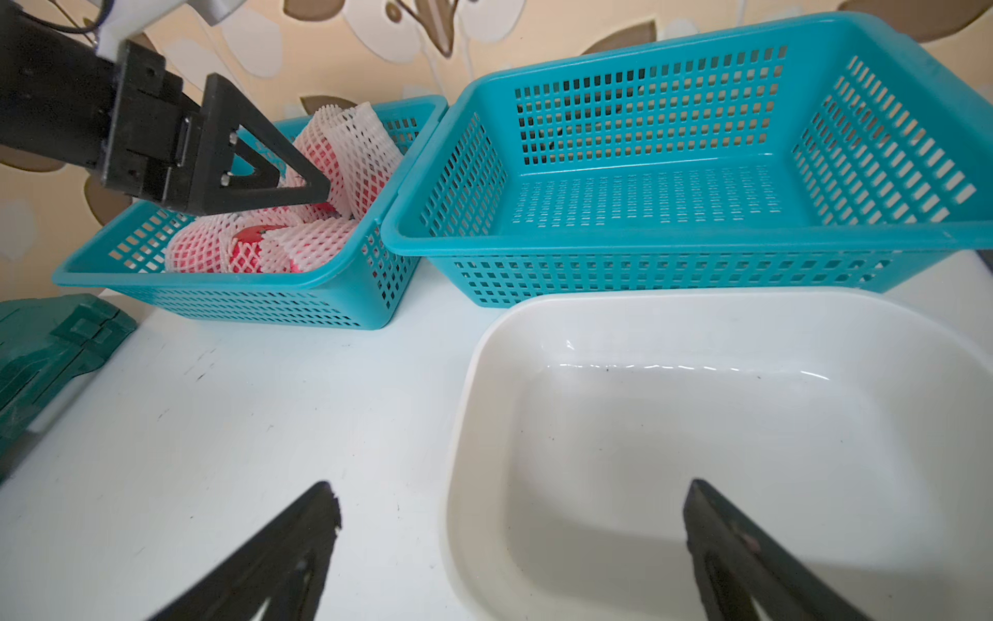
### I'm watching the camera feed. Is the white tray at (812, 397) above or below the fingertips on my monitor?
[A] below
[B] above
[B] above

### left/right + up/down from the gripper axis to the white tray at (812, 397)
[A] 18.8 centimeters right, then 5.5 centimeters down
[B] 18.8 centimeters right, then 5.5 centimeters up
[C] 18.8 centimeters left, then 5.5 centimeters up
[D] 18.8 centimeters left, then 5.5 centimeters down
[A] 18.8 centimeters right, then 5.5 centimeters down

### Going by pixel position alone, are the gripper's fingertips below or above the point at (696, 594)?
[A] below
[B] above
[B] above

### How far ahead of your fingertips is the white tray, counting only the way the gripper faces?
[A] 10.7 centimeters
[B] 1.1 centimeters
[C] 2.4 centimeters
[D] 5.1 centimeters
[A] 10.7 centimeters

